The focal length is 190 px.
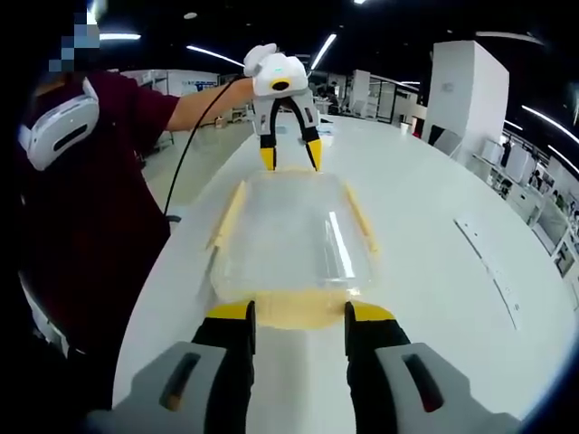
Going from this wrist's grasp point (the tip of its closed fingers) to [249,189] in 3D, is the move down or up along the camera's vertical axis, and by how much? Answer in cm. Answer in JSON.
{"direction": "up", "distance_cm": 9.8}

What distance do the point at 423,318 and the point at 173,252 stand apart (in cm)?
36.4

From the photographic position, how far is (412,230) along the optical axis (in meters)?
0.316

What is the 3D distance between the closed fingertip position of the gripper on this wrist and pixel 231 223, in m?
0.114

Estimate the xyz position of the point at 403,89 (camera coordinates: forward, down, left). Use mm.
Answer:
(4316, -4090, -3194)

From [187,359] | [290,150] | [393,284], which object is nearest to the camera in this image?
[187,359]

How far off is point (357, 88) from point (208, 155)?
4.885 m

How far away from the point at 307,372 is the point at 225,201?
1.080 feet

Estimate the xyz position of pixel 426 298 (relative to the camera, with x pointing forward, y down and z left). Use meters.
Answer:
(0.201, 0.106, -0.169)

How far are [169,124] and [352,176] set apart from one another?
0.477 meters

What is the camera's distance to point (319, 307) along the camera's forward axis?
118 mm

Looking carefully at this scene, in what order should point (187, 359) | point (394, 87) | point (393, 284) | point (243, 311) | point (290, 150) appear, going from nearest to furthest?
point (187, 359)
point (243, 311)
point (393, 284)
point (290, 150)
point (394, 87)

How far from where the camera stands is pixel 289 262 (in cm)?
23.4

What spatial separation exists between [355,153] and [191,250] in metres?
0.616

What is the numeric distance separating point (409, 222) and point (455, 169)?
29.10 inches

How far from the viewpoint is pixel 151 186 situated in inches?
83.16

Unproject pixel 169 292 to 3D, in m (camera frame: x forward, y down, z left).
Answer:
(0.192, 0.093, 0.170)

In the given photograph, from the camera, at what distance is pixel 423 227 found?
32.3 cm

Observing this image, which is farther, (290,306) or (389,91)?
(389,91)

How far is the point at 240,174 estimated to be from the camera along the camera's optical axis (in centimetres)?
46.4

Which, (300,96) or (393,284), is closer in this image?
(393,284)

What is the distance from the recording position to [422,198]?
0.419 metres

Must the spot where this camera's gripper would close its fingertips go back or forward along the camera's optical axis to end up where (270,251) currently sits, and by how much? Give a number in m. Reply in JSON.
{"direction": "forward", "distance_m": 0.115}

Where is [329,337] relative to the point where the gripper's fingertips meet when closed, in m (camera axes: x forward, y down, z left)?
(0.043, 0.067, -0.019)

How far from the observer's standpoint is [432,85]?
2139mm

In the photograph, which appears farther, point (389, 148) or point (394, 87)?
point (394, 87)

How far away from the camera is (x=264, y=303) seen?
11.7cm
